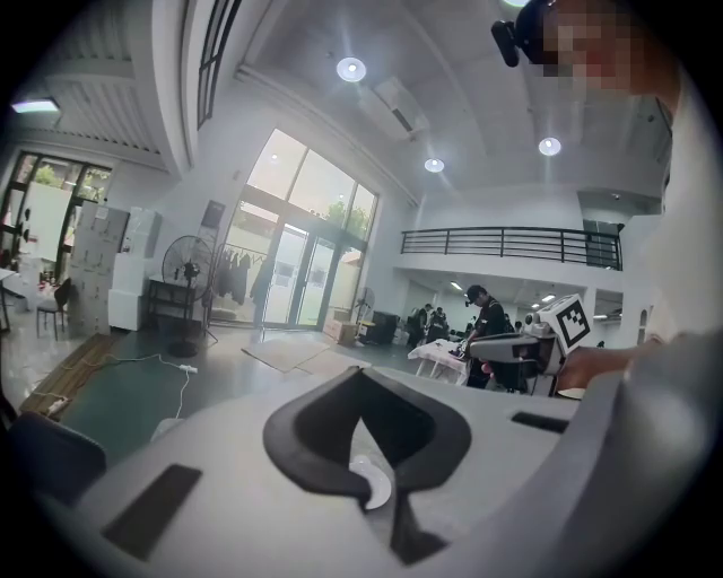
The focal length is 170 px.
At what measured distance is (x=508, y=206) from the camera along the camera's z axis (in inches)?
131.75

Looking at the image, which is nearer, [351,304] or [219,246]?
[219,246]

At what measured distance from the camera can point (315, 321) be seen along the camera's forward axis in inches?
168.16

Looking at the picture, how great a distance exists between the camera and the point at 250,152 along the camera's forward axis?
2.357 meters

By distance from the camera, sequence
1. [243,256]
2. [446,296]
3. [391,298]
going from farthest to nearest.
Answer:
[446,296] > [391,298] > [243,256]

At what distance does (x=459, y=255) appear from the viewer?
13.589ft

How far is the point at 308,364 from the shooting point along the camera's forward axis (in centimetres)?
239.6

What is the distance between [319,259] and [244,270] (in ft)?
6.040

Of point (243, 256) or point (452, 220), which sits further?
point (452, 220)

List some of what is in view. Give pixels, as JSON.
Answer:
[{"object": "plate", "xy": [375, 484]}]

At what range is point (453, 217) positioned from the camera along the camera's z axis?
4.504 meters

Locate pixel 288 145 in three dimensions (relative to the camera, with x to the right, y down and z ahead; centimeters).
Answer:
(-155.3, -311.3, 302.0)

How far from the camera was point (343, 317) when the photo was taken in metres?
4.375

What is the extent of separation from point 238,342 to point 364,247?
13.041 feet

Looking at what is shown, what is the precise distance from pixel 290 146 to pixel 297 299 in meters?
3.577

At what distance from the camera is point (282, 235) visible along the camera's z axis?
339.8 centimetres

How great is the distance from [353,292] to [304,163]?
3648 millimetres

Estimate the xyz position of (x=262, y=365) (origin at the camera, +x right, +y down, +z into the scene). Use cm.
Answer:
(-127.6, 109.9, 197.2)
